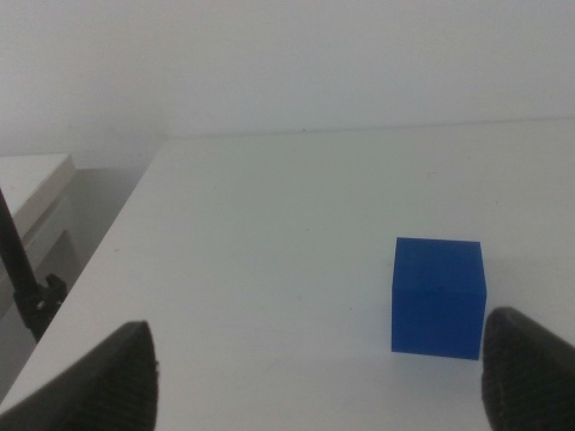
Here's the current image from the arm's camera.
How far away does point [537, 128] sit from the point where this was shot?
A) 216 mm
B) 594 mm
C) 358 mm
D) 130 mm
B

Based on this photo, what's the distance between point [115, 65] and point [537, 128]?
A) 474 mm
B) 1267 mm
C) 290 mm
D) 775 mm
A

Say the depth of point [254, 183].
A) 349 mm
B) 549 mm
B

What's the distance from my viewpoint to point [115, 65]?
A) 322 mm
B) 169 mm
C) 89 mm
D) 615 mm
D

